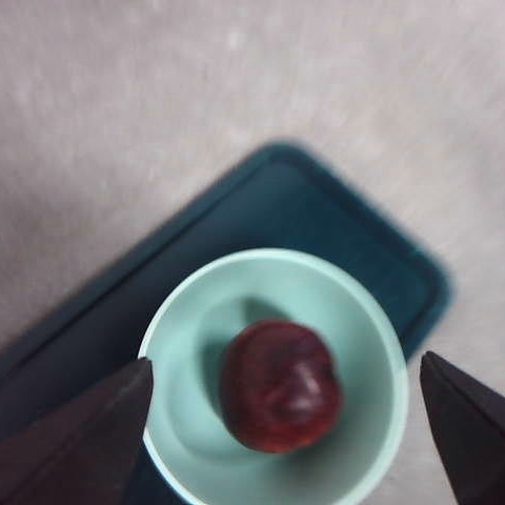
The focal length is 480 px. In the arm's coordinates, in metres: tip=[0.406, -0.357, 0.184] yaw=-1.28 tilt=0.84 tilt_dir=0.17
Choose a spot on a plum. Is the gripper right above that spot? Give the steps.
Plum: pixel (278, 385)
Spot straight below the gripper: (260, 422)
Error right in the image ≈ 0.007 m
Error up in the image ≈ 0.015 m
Image right, in the arm's axes = (cos(yaw), sin(yaw)) = (cos(-1.28), sin(-1.28)) = (0.287, -0.958)
Image up, in the arm's axes = (-sin(yaw), cos(yaw)) = (0.958, 0.287)
Move = error right × image right + error up × image up = 0.007 × (0.287, -0.958) + 0.015 × (0.958, 0.287) = (0.016, -0.002) m
Goal = tip + move = (0.406, -0.357) + (0.016, -0.002) = (0.422, -0.359) m
Length of the move = √(0.016² + (-0.002)²) = 0.016 m
Lined up (within 0.02 m)? 0.016 < 0.02, so yes
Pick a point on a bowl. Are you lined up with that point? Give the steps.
Bowl: pixel (180, 317)
Spot straight below the gripper: (260, 422)
Error right in the image ≈ -0.040 m
Error up in the image ≈ 0.050 m
Image right, in the arm's axes = (cos(yaw), sin(yaw)) = (cos(-1.28), sin(-1.28)) = (0.287, -0.958)
Image up, in the arm's axes = (-sin(yaw), cos(yaw)) = (0.958, 0.287)
Move = error right × image right + error up × image up = -0.040 × (0.287, -0.958) + 0.050 × (0.958, 0.287) = (0.036, 0.053) m
Goal = tip + move = (0.406, -0.357) + (0.036, 0.053) = (0.442, -0.304) m
Length of the move = √(0.036² + 0.053²) = 0.064 m
Lined up (within 0.02 m)? 0.064 ≥ 0.02, so no
